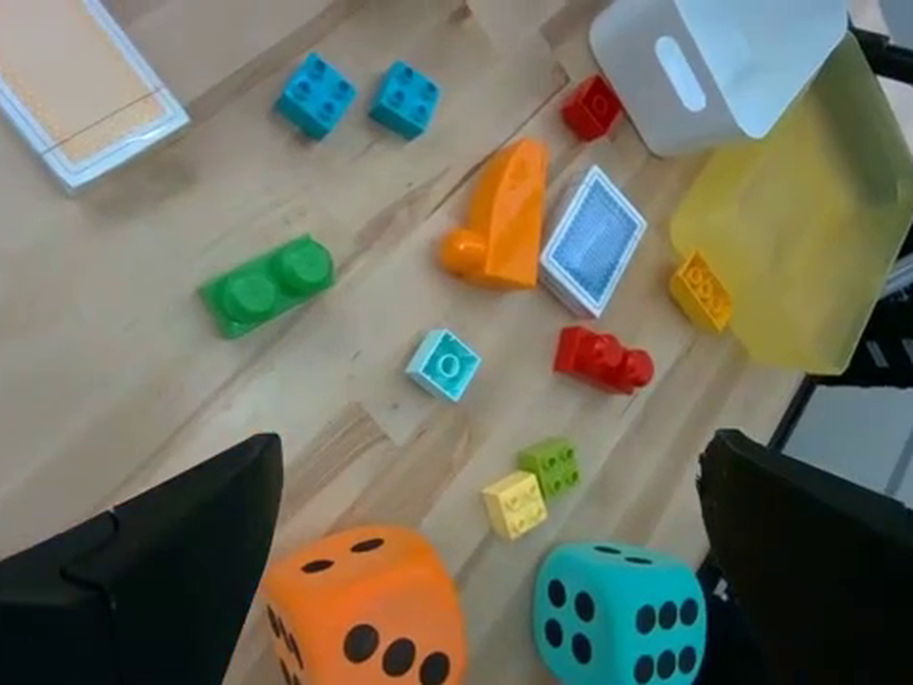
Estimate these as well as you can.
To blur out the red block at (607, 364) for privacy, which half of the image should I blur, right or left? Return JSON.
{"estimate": "right"}
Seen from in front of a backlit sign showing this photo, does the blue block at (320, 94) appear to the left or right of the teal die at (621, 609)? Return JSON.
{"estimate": "left"}
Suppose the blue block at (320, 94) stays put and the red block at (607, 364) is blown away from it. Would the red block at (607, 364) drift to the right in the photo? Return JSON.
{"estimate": "yes"}
